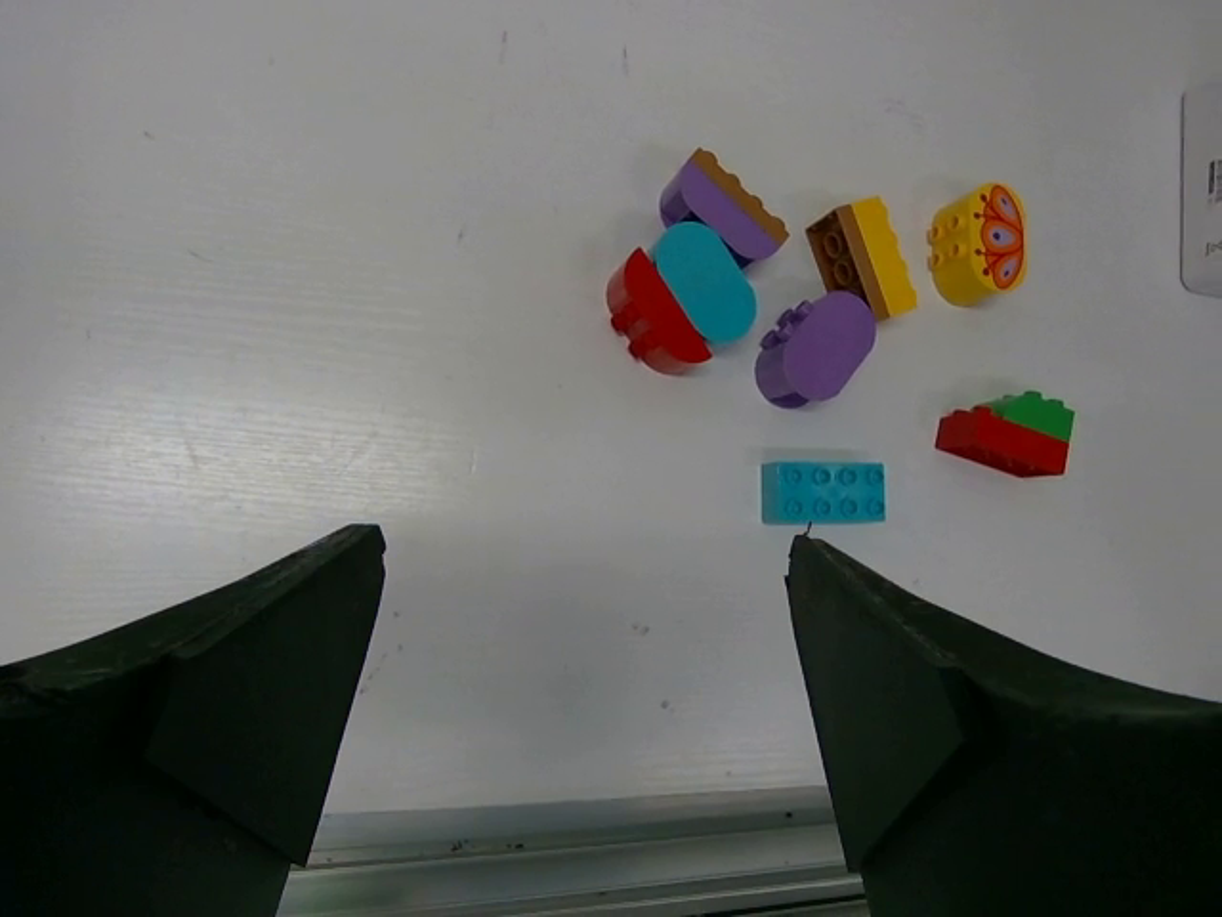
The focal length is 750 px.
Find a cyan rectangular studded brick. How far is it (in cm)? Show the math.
Location: (823, 490)
Edges: (760, 493), (884, 493)
Apparent size = 884 - 760 = 124 px
Physical size ≈ 6.7 cm
Distance from the camera = focal length · physical size / apparent size = 750 · 6.7 / 124 = 40.5 cm
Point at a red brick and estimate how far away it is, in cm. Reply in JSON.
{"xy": [984, 442], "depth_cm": 40.3}
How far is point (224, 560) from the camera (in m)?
0.324
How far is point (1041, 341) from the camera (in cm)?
45.7
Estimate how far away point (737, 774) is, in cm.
38.3
